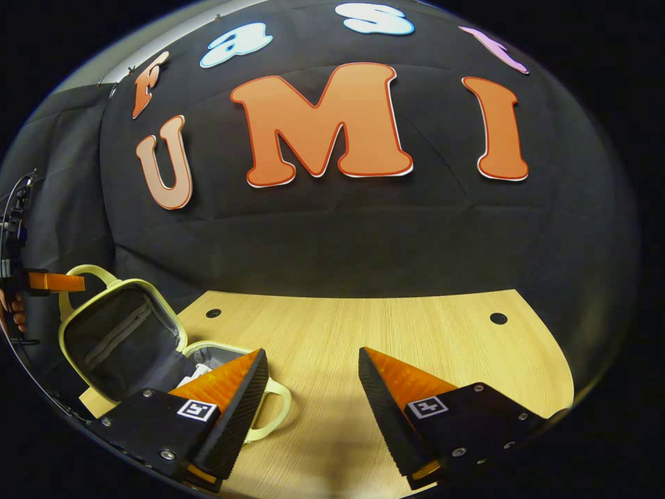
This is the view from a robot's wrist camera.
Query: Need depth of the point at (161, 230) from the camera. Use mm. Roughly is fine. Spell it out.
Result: six hundred millimetres
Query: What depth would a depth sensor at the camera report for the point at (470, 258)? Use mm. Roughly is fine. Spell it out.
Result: four hundred ninety-eight millimetres
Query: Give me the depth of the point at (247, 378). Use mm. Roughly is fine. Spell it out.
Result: ninety-seven millimetres
